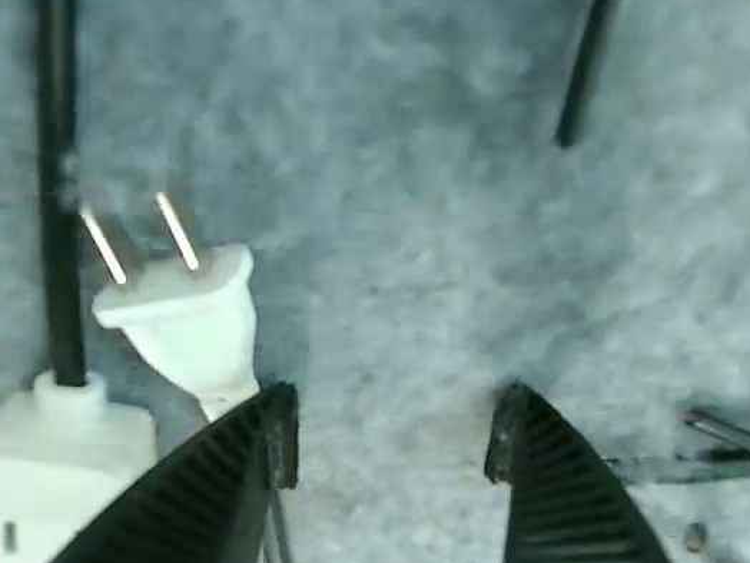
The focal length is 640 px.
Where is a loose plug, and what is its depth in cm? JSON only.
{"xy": [183, 305], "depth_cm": 10.5}
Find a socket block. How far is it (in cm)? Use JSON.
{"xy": [45, 493], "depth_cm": 11.6}
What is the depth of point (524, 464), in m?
0.10
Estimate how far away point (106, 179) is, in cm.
9.8
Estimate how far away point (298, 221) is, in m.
0.10
